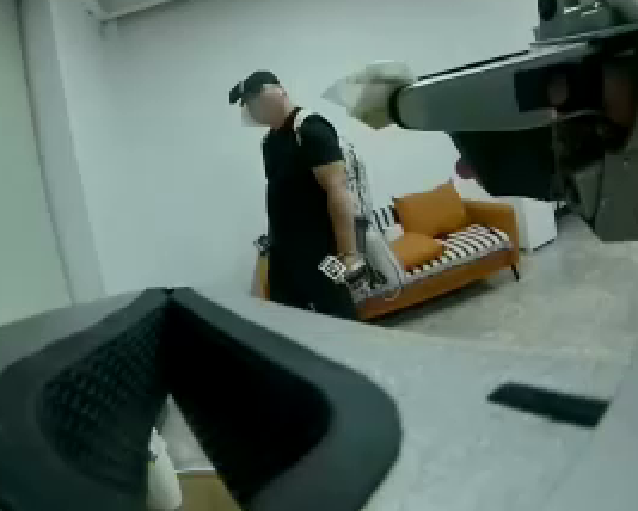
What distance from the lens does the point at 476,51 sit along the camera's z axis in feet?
9.969

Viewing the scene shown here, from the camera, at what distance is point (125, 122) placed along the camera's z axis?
2.472 metres

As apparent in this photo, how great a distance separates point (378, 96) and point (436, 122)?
0.110ft

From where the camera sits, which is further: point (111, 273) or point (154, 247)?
point (154, 247)

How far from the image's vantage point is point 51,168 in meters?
1.529

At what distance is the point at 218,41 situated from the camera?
2.502 meters

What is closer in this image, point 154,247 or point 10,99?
point 10,99

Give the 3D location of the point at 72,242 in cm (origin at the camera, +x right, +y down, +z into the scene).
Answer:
(-126.0, 1.4, 165.6)

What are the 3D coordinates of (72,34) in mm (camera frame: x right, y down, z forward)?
(-1487, -1342, 1596)

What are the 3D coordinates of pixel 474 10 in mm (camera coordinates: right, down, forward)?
(1605, -2013, 2964)

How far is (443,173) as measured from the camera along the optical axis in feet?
10.413

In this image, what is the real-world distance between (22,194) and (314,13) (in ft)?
8.634

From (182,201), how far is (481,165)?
2789 millimetres

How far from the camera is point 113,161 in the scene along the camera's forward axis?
7.007 feet

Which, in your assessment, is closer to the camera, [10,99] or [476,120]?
[476,120]

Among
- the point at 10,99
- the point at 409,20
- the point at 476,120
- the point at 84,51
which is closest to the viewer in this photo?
the point at 476,120

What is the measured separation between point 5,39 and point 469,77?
2132mm

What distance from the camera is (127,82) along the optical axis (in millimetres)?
2397

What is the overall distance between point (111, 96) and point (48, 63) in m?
0.871

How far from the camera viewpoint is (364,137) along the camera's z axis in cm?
295.4

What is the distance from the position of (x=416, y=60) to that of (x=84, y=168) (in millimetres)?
2760

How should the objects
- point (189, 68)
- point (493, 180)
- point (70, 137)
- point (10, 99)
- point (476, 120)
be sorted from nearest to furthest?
point (476, 120)
point (493, 180)
point (10, 99)
point (70, 137)
point (189, 68)

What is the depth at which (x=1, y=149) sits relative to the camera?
1.148m
